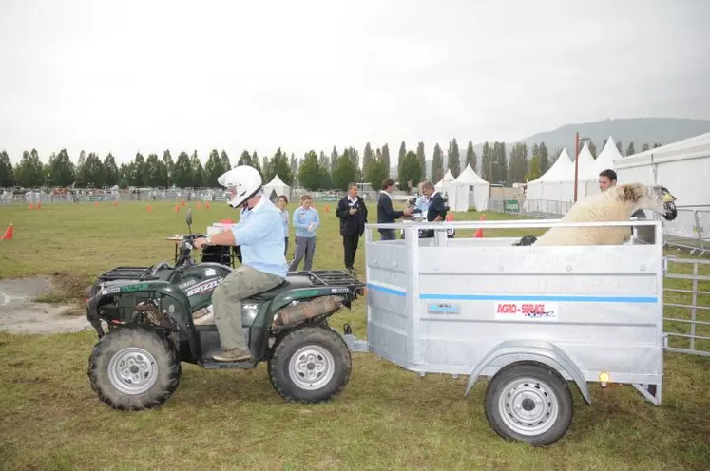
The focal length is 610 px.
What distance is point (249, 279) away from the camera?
5.45 metres

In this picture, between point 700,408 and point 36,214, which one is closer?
point 700,408

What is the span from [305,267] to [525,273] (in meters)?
8.67

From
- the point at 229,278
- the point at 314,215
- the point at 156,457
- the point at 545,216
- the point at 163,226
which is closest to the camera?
the point at 156,457

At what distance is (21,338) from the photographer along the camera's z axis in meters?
8.02

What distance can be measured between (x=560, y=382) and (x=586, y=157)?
37.4 metres

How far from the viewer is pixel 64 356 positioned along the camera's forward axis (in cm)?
719

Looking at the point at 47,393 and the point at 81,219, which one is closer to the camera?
the point at 47,393

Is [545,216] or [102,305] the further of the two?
[545,216]

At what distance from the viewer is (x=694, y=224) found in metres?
17.3

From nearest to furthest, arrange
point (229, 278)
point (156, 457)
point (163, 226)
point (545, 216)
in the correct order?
point (156, 457) < point (229, 278) < point (163, 226) < point (545, 216)

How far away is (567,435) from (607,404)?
1038mm

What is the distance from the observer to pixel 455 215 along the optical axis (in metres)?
43.2

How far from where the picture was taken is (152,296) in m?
5.52

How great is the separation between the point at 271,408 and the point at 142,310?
1.48 m

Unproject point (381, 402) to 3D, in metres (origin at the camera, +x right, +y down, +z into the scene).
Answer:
(0.25, 1.57, 5.73)

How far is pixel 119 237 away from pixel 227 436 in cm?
1986

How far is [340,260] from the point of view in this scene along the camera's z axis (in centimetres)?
1620

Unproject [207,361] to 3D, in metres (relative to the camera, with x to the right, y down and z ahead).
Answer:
(-1.34, 1.14, 5.52)

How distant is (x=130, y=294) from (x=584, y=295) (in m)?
3.89

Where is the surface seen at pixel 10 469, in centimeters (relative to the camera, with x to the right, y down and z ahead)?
(-242, 165, 427)

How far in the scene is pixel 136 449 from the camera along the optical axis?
4.63 metres

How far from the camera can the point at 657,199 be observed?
571cm
